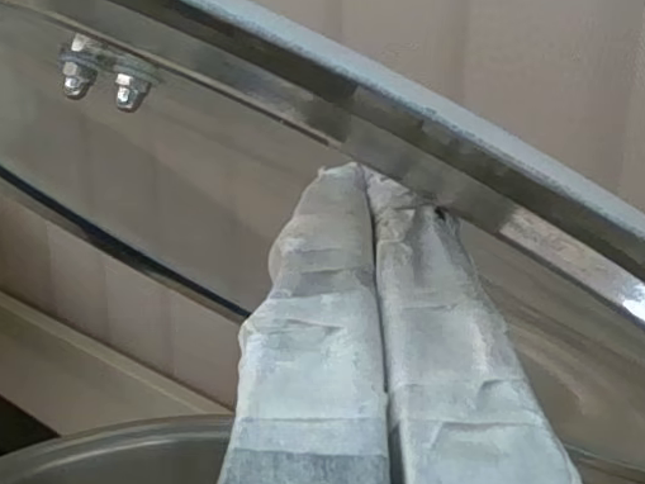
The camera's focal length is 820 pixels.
[request] What's farther from the viewpoint: pixel (550, 77) or pixel (366, 33)?
[reply] pixel (366, 33)
[request] Say the depth of pixel (541, 124). Report lengths in metres. Round it. Just the number.
[reply] 0.36
[request] what depth is pixel (153, 323) at
Report lengths in metres. Round it. Just the number.
[reply] 0.61
[request] depth of pixel (584, 75)
Report lengths in metres. Round it. Just the number.
[reply] 0.34
[request] Looking at this photo, what's the depth of pixel (114, 444)? Report lengths in metres. Round it. Just the number.
[reply] 0.39
[request] From this vantage point, how far off is pixel (363, 10)? Report lengths in metres. Round it. Just the number.
[reply] 0.40
